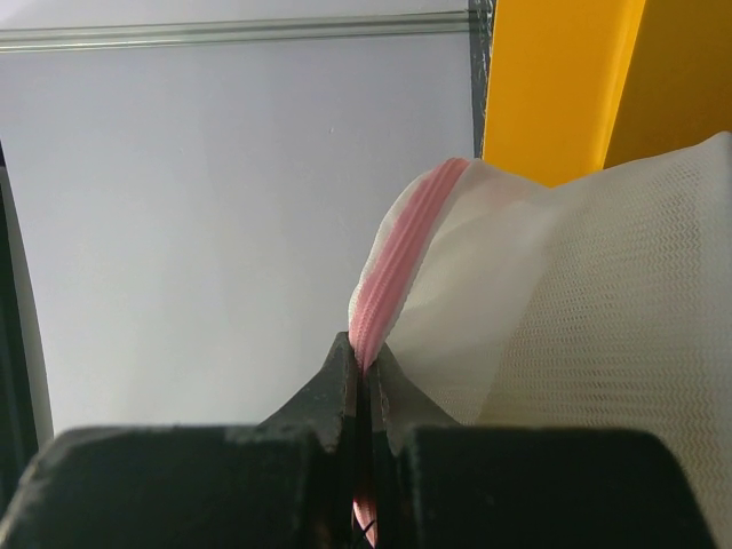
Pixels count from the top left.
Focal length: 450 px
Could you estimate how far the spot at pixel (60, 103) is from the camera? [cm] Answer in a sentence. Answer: In this image, the depth of the spot at pixel (60, 103) is roughly 86.5 cm.
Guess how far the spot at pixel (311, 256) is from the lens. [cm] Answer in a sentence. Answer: Relative to the camera, the spot at pixel (311, 256) sits at a depth of 93.3 cm.
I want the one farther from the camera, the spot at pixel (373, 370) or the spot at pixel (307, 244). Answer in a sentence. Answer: Comparing how far the spot at pixel (373, 370) and the spot at pixel (307, 244) are from the camera, the farther is the spot at pixel (307, 244).
